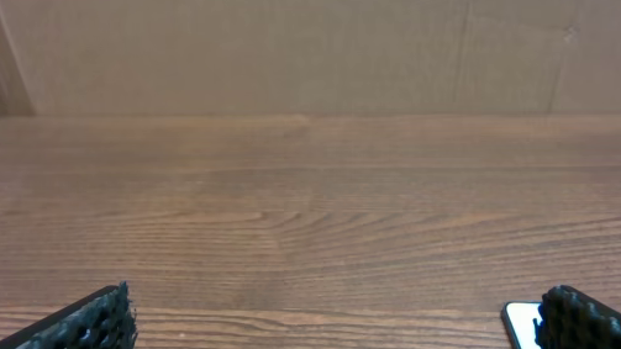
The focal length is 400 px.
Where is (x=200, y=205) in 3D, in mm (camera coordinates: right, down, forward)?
(-113, 32, 420)

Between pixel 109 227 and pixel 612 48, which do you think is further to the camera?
pixel 612 48

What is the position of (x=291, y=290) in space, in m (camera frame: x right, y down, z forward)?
(-0.014, 0.090, 0.314)

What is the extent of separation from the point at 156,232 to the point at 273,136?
226mm

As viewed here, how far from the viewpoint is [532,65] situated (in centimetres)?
56.2

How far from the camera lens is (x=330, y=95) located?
604 mm

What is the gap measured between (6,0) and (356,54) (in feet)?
1.632

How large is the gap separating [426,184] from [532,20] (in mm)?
301

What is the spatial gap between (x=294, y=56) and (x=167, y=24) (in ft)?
0.606

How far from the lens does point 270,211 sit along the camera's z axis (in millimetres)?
406

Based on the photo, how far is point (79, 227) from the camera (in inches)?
15.60

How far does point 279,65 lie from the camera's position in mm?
588

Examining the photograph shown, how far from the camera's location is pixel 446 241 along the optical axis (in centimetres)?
35.5

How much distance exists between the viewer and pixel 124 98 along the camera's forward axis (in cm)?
62.9

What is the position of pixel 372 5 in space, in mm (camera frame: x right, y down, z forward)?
(85, -231, 539)

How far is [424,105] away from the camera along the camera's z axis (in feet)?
1.975

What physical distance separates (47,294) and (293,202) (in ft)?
0.727

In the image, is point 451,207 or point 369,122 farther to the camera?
point 369,122

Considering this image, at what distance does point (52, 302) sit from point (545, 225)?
425 mm

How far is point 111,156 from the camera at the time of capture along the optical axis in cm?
52.6

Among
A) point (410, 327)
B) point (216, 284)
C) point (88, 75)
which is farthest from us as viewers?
point (88, 75)

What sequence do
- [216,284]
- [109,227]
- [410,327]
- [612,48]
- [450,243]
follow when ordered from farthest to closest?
[612,48]
[109,227]
[450,243]
[216,284]
[410,327]

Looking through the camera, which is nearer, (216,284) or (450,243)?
(216,284)
